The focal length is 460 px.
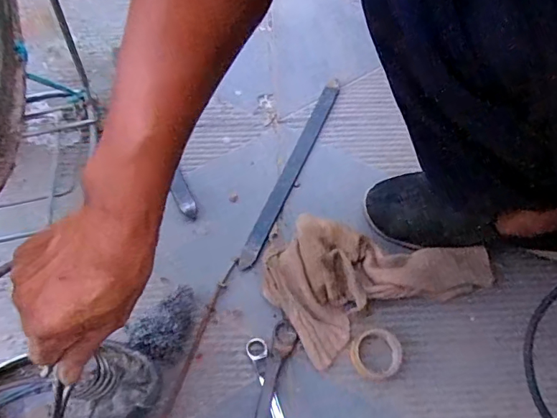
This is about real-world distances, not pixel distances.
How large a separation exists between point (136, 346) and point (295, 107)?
366 mm

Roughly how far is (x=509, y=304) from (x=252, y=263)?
291mm

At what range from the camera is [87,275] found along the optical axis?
0.286 meters

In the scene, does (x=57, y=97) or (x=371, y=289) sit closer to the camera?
(x=371, y=289)

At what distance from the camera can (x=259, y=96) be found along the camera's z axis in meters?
0.638

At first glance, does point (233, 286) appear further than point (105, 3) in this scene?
No

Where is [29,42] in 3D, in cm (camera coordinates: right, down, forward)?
(-34.3, -22.9, 64.1)

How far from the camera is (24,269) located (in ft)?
0.974

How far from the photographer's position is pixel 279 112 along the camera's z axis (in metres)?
0.630

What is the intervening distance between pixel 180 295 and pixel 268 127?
0.256 m

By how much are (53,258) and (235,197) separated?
0.978 feet

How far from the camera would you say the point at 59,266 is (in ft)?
0.948

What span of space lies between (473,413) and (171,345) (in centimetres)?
31.4

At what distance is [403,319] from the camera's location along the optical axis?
50.9 cm

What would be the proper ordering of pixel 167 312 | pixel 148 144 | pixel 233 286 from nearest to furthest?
pixel 148 144, pixel 167 312, pixel 233 286

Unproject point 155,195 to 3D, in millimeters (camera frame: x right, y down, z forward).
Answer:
(-77, -8, 291)

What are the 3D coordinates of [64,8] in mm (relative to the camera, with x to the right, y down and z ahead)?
(-322, -302, 699)

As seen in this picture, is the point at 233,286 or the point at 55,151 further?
the point at 55,151

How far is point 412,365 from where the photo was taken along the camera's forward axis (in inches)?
19.47

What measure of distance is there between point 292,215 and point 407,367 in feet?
0.695

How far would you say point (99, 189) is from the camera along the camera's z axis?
0.290 m

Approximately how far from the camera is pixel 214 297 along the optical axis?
51.5cm

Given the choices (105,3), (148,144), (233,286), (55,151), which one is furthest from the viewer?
(105,3)
